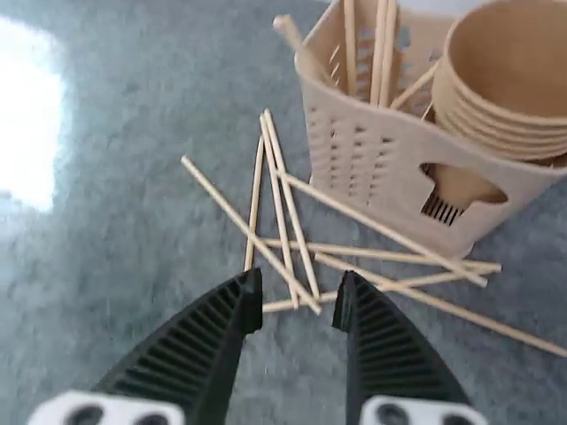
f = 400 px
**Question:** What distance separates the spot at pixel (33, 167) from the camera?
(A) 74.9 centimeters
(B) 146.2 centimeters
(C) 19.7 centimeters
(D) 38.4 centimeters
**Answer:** D

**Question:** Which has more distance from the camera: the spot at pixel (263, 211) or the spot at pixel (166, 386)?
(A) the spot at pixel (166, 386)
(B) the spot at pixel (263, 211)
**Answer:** B

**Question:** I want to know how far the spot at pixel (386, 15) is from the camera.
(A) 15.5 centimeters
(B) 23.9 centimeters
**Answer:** B

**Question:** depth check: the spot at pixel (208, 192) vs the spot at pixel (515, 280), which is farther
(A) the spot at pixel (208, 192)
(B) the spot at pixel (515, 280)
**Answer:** A

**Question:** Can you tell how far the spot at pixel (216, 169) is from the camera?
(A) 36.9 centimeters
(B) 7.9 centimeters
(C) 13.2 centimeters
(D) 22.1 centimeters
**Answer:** A

